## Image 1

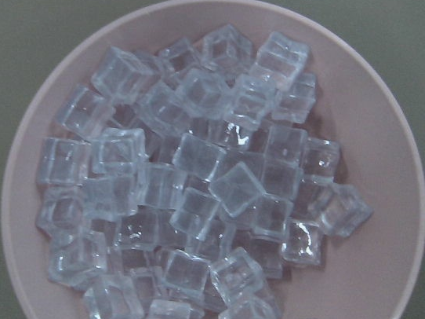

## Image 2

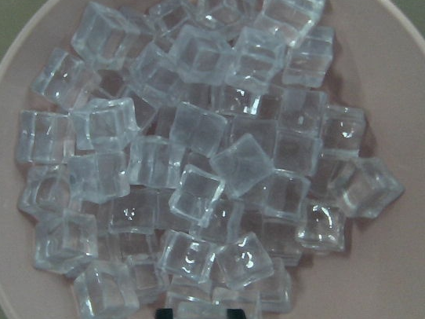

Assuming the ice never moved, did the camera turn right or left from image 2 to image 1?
right
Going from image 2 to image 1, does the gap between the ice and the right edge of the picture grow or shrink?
grow
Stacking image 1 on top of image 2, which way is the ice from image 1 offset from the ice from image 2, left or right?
left
